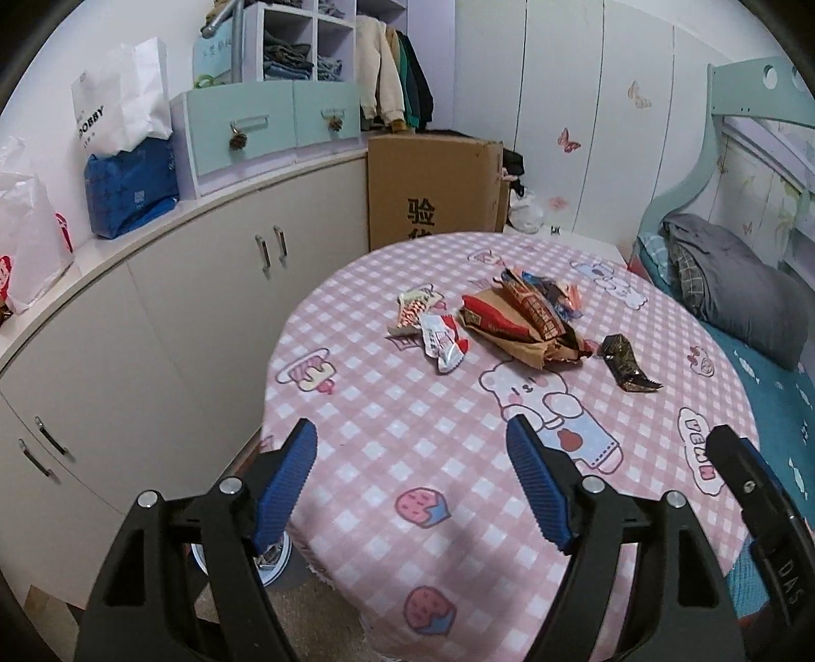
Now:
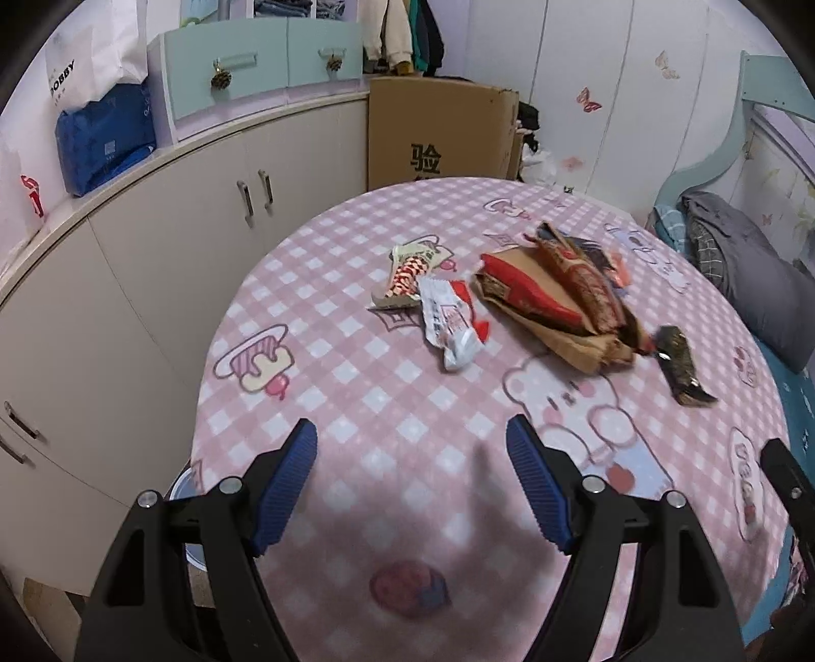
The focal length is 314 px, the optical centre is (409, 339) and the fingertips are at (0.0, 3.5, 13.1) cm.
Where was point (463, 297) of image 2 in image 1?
[450, 326]
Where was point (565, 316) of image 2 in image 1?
[517, 331]
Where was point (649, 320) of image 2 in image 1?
[600, 332]
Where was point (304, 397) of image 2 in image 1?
[346, 392]
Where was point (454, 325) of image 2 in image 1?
[444, 343]
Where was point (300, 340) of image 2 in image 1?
[339, 358]
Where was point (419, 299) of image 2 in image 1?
[420, 328]
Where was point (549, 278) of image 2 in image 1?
[510, 307]
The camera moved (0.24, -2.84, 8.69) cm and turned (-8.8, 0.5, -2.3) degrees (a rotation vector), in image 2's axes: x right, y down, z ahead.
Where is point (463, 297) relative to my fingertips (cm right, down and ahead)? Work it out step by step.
Same point in image 1: (450, 326)
Lens distortion: small
Without the rotation = (450, 326) rotated by (8.8, -0.5, 2.3) degrees = (449, 279)
Shift in y = 279 - 297 = -18 px
Pixels from centre = 279 - 339 = -60 px
Depth = (focal length * move down - pixels from centre * move ahead) / shift = (314 * (-2.84) - (-60) * 8.69) / (-18) = (-891.76 - (-521.4)) / (-18) = -370.36 / (-18) = 20.6 cm
Right of the camera = (x - centre x) * depth / focal length = (463 - 409) * 20.6 / 314 = 3.5 cm
Down from the camera = (y - centre y) * depth / focal length = (297 - 339) * 20.6 / 314 = -2.8 cm
Offset = (right, down, depth) - fingertips = (3.5, -2.8, 20.6) - (0.0, 3.5, 13.1) = (3.5, -6.3, 7.5) cm
Between the fingers? no
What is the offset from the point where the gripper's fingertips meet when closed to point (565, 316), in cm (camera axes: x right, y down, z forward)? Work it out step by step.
Same point in image 1: (517, 331)
Lens distortion: too large to triangulate
Depth ~ 15.4 cm
Right of the camera ~ 8.3 cm
Down from the camera ~ -1.2 cm
Offset = (right, down, depth) - fingertips = (8.3, -1.2, 15.4) - (0.0, 3.5, 13.1) = (8.3, -4.7, 2.3) cm
Between the fingers? no
